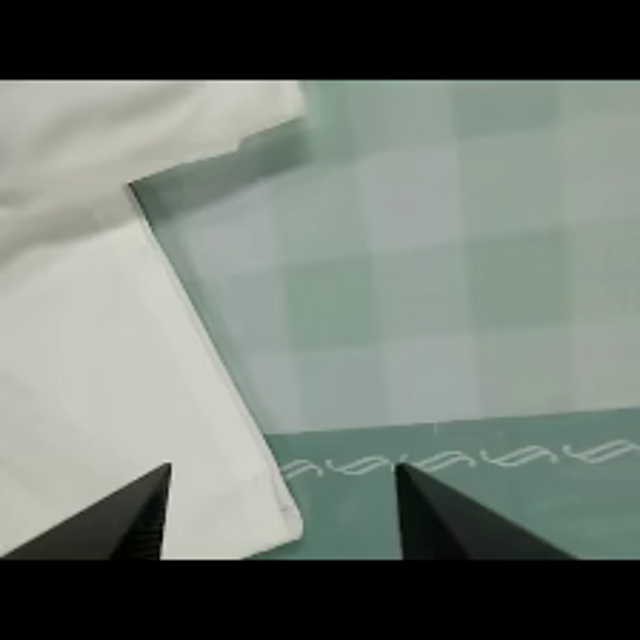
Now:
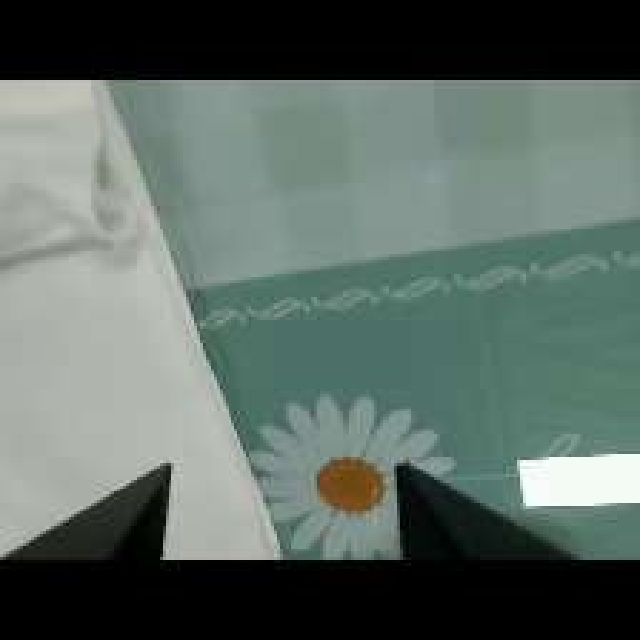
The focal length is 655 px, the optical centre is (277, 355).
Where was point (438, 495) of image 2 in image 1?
on the gripper
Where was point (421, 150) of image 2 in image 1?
[450, 320]
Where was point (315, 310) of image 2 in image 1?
[328, 473]
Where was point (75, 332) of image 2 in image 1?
[73, 476]
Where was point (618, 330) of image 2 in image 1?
out of view
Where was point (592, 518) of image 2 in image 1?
out of view
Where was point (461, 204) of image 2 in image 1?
[489, 377]
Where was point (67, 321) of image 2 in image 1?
[65, 463]
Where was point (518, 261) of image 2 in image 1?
[549, 440]
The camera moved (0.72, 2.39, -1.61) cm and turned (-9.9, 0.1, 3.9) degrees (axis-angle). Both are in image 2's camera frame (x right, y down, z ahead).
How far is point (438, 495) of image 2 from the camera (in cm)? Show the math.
In image 1: it moves with the camera, so can't triangulate
Depth by eye ≈ 16.9 cm
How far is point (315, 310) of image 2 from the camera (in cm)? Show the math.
In image 1: (328, 473)
Lens distortion: small
Without the rotation = (328, 473) rotated by (9.9, -0.1, -3.9) degrees = (330, 355)
Shift in y = 355 - 310 = 45 px
Pixels from centre = 355 - 355 = 0 px
Depth = (focal length * move down - pixels from centre * move ahead) / shift = (655 * 2.39 - 0 * (-1.61)) / 45 = (1565.45 - 0) / 45 = 1565.45 / 45 = 34.8 cm
